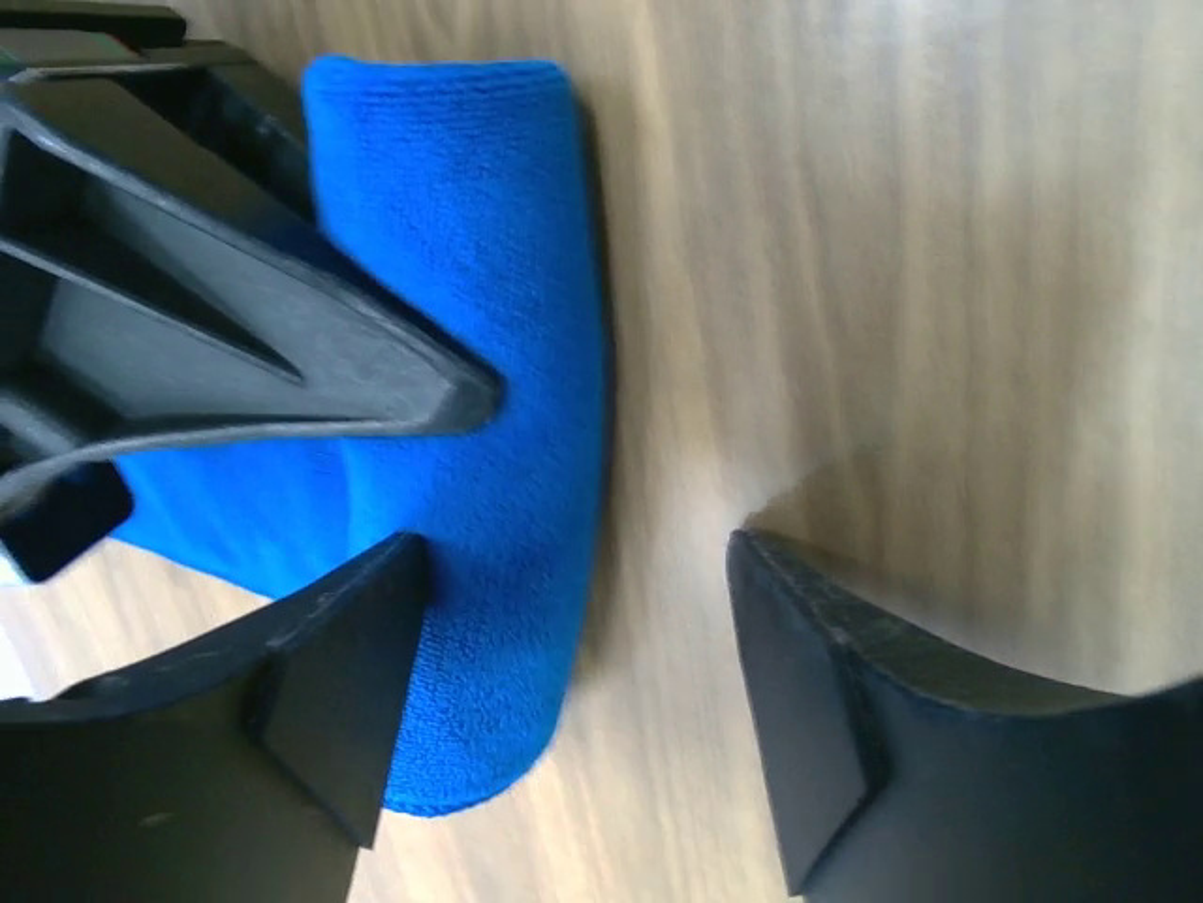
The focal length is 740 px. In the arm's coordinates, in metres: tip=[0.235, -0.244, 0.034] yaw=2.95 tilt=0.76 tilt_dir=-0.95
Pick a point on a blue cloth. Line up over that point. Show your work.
Blue cloth: pixel (448, 168)
Where the gripper would land: (578, 542)
Offset right in the image: about -0.011 m
Offset up in the image: about 0.071 m
Image right, in the arm's axes = (cos(yaw), sin(yaw)) = (cos(2.95), sin(2.95)) = (-0.982, 0.190)
Image up, in the arm's axes = (-sin(yaw), cos(yaw)) = (-0.190, -0.982)
Move = offset right * image right + offset up * image up = -0.011 * (-0.982, 0.190) + 0.071 * (-0.190, -0.982) = (-0.003, -0.072) m
Goal = tip + move = (0.235, -0.244) + (-0.003, -0.072) = (0.232, -0.316) m
Distance to move = sqrt((-0.003)^2 + (-0.072)^2) = 0.072 m
Already lined up (within 0.02 m)? 0.072 >= 0.02, so no
